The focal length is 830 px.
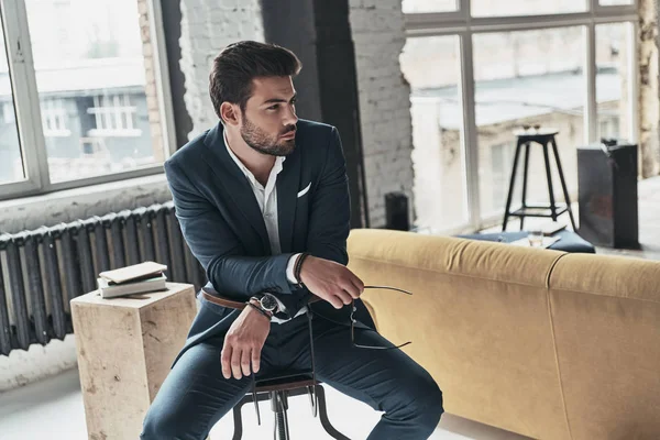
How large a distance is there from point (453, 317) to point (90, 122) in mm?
2621

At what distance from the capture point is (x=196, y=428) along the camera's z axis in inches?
78.1

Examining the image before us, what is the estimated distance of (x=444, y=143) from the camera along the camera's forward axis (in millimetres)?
6480

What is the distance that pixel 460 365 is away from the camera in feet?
9.45

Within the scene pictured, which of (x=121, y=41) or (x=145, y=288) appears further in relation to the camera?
(x=121, y=41)

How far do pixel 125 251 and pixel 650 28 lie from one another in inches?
256

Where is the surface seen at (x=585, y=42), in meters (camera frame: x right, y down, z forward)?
(2.43, -1.69, 7.85)

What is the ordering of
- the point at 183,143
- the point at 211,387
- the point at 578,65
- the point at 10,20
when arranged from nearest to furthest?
1. the point at 211,387
2. the point at 10,20
3. the point at 183,143
4. the point at 578,65

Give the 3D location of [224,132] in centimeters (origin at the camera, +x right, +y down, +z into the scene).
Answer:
(-29, -24, 229)

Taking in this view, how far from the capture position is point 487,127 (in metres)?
6.87

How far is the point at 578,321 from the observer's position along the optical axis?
2.45m

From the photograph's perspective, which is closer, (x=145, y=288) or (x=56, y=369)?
(x=145, y=288)

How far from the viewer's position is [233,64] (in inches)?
84.4

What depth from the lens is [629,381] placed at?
2400 millimetres

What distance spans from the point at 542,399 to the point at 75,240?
248 centimetres

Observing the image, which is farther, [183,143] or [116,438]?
[183,143]

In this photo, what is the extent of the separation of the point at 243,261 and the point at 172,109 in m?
3.01

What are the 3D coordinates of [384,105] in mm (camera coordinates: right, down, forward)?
(365, -770, 5539)

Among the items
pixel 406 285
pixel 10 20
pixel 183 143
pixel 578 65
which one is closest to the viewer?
pixel 406 285

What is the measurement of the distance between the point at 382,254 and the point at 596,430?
920 millimetres

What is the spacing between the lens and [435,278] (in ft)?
9.16

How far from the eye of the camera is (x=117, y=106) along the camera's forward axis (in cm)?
469

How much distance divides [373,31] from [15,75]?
229 centimetres
